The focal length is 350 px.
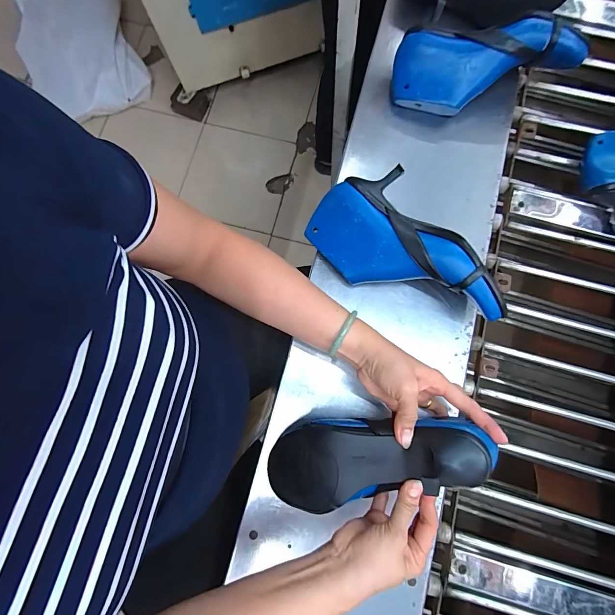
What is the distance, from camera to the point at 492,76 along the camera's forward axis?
49.4 centimetres

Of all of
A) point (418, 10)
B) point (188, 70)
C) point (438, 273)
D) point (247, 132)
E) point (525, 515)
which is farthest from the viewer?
point (247, 132)

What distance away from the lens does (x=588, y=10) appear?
24.27 inches

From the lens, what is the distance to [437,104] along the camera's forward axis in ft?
1.659

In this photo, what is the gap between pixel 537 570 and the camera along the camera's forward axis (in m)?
0.464

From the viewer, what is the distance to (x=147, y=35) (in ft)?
4.785

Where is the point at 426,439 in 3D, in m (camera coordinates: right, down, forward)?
(0.120, 0.131, 0.349)

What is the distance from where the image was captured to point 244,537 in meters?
0.457

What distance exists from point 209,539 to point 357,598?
0.835 ft

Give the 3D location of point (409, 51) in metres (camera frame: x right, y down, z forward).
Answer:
(0.151, -0.374, 0.493)

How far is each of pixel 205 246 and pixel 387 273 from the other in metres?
0.231

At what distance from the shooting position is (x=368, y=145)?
0.553m

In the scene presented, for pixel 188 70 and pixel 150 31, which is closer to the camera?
pixel 188 70

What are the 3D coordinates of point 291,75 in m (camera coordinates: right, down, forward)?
(-0.066, -0.999, 1.471)

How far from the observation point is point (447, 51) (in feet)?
1.600

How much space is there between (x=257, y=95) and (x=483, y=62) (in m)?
1.232

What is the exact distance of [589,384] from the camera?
744 millimetres

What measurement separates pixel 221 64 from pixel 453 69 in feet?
3.496

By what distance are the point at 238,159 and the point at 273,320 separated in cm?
119.6

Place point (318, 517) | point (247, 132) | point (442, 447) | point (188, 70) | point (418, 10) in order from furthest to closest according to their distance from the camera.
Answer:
point (247, 132) → point (188, 70) → point (418, 10) → point (318, 517) → point (442, 447)

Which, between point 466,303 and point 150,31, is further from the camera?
point 150,31

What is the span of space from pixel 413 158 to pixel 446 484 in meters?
0.440

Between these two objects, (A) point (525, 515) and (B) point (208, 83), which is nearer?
(A) point (525, 515)
